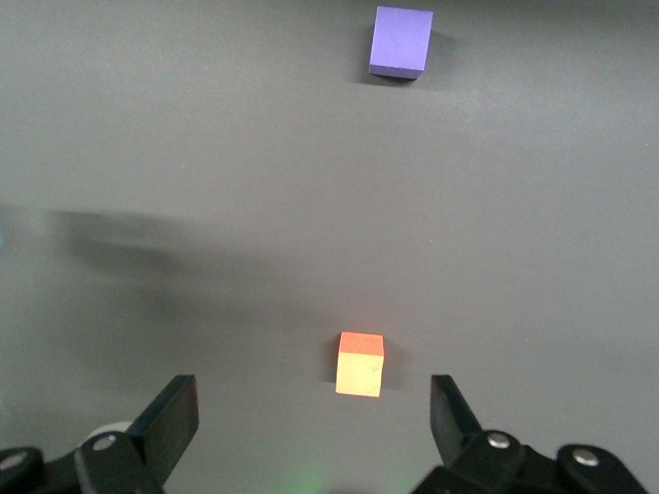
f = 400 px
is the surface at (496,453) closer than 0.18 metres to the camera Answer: Yes.
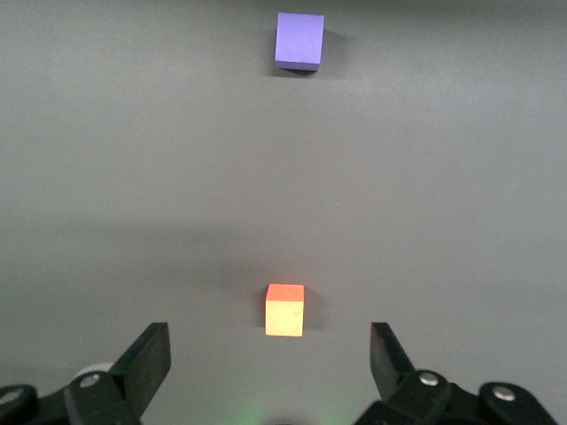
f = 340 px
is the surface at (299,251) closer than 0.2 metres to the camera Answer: No.
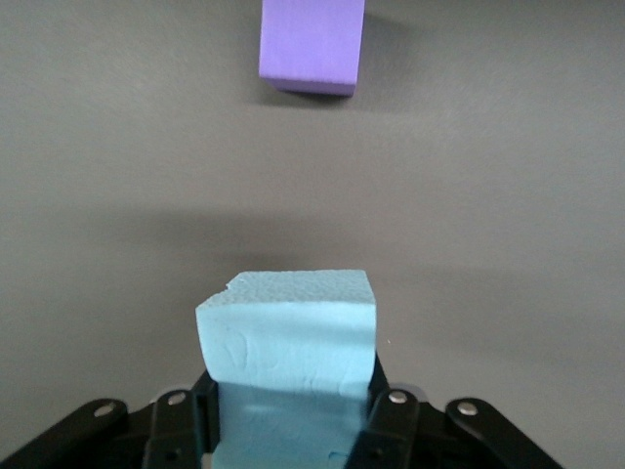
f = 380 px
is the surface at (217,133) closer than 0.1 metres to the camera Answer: No.
